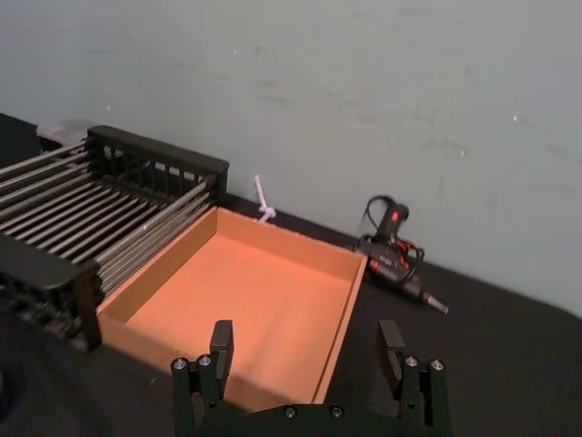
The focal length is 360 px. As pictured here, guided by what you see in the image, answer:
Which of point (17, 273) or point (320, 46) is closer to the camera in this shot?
point (17, 273)

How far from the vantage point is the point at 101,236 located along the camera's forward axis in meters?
0.422

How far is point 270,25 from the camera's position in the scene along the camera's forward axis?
440mm

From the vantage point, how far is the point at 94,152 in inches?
19.60

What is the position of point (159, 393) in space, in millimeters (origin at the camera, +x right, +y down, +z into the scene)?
(-108, 137, 287)

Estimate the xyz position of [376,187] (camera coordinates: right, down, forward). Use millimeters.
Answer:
(113, -50, 484)

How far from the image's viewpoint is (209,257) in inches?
17.09

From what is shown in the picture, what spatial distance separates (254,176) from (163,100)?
0.186 metres

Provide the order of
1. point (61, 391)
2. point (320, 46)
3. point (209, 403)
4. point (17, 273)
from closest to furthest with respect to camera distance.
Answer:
point (209, 403) → point (17, 273) → point (61, 391) → point (320, 46)

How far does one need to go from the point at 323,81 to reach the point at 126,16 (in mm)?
312

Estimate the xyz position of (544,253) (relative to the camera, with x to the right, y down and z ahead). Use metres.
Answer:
(0.312, 0.037, 0.440)

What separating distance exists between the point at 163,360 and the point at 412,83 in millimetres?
386

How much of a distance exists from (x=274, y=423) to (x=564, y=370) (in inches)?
15.16

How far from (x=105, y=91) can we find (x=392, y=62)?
1.536 feet

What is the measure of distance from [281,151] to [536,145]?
311 millimetres

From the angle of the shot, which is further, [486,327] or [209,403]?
[486,327]

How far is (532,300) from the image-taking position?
0.452 m

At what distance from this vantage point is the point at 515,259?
45.8cm

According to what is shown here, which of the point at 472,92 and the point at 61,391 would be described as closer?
the point at 61,391

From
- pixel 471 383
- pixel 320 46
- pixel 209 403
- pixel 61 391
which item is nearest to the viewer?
pixel 209 403

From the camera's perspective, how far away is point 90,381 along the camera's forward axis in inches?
11.30

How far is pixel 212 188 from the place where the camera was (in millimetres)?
444

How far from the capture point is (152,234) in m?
0.356
